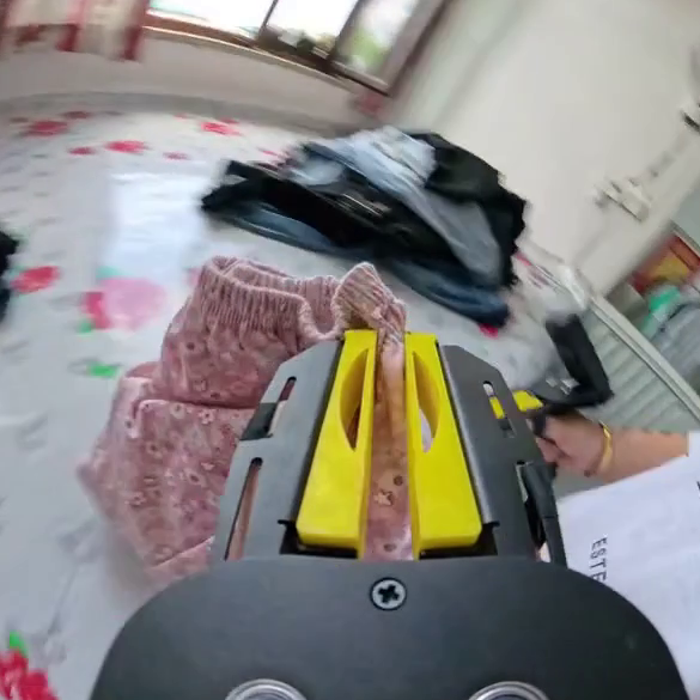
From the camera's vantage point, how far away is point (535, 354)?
2.719 ft

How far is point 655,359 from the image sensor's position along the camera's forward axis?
4.341 ft

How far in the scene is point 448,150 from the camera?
0.800m

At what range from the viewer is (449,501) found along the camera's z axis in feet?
0.218

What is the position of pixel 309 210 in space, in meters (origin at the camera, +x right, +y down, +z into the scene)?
(-0.095, -0.307, 0.704)

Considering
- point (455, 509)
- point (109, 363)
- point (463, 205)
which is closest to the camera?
point (455, 509)

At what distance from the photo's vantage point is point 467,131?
5.215ft

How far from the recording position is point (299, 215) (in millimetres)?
713

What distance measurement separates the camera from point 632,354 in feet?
4.576

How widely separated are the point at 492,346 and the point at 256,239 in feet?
1.936

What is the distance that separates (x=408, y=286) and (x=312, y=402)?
735 mm

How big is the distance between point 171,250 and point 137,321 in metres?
0.191

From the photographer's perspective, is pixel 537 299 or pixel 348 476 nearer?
pixel 348 476

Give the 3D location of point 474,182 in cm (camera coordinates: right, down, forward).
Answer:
(31.9, -44.2, 77.5)

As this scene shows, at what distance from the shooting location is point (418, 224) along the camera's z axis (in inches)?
29.01

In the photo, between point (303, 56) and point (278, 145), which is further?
point (303, 56)

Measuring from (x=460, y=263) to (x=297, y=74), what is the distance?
59.14 inches

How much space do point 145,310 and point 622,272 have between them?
1.961 metres

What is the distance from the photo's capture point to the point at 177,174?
77.0 cm

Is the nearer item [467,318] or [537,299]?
[467,318]

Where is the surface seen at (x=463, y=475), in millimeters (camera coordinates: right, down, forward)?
(25, 29, 71)

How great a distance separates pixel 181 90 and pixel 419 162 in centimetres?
122.6

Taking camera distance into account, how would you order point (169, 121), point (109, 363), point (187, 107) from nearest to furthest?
point (109, 363) → point (169, 121) → point (187, 107)
